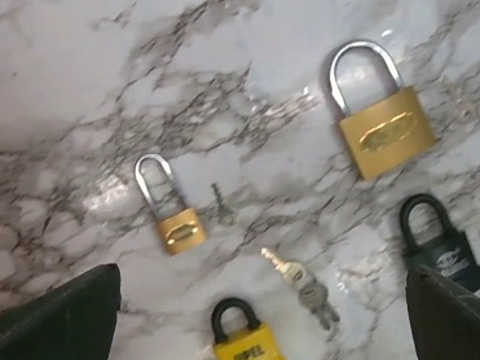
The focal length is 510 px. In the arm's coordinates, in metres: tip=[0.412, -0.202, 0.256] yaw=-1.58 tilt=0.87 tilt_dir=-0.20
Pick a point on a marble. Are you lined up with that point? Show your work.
Marble: pixel (57, 38)
Spot straight below the gripper: (207, 229)
Gap right in the picture ≈ -0.102 m
Gap up in the picture ≈ 0.134 m
Picture right, in the arm's axes = (cos(yaw), sin(yaw)) = (cos(-1.58), sin(-1.58)) = (-0.009, -1.000)
Picture up, in the arm's axes = (-sin(yaw), cos(yaw)) = (1.000, -0.009)
Move = gap right × picture right + gap up × picture up = -0.102 × (-0.009, -1.000) + 0.134 × (1.000, -0.009) = (0.135, 0.101) m
Target = tip + move = (0.412, -0.202) + (0.135, 0.101) = (0.547, -0.101) m
Length of the move = √(0.135² + 0.101²) = 0.169 m
Lined up (within 0.02 m)? 0.169 ≥ 0.02, so no
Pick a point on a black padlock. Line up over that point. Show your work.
Black padlock: pixel (449, 254)
Spot straight below the gripper: (207, 229)
Gap right in the picture ≈ 0.184 m
Gap up in the picture ≈ -0.020 m
Picture right, in the arm's axes = (cos(yaw), sin(yaw)) = (cos(-1.58), sin(-1.58)) = (-0.009, -1.000)
Picture up, in the arm's axes = (-sin(yaw), cos(yaw)) = (1.000, -0.009)
Move = gap right × picture right + gap up × picture up = 0.184 × (-0.009, -1.000) + (-0.020) × (1.000, -0.009) = (-0.022, -0.184) m
Target = tip + move = (0.412, -0.202) + (-0.022, -0.184) = (0.390, -0.386) m
Length of the move = √((-0.022)² + (-0.184)²) = 0.185 m
Lined up already (within 0.02 m)? 0.185 ≥ 0.02, so no
